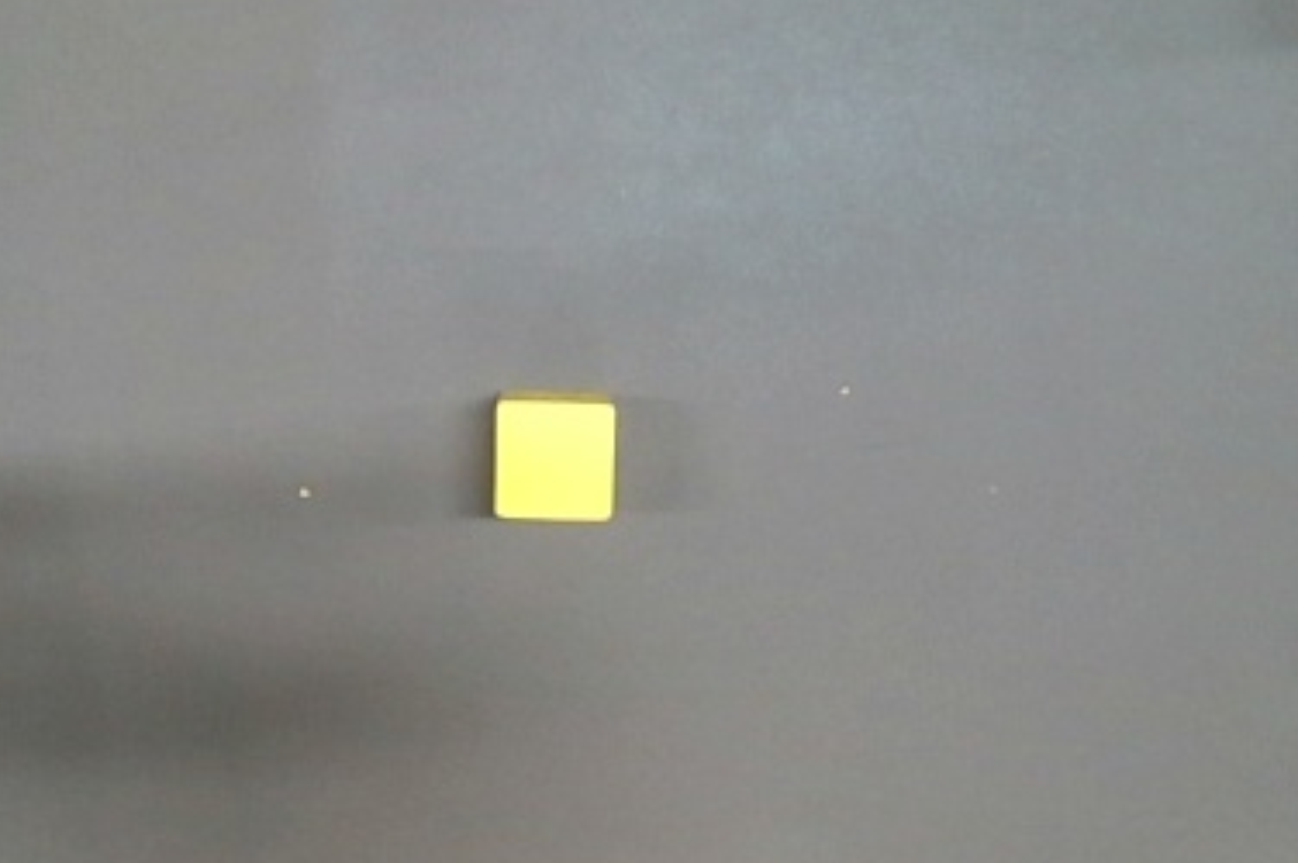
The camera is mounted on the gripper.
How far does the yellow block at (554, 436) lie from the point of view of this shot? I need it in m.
0.559 meters
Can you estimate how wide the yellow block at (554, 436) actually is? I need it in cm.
5.1 centimeters
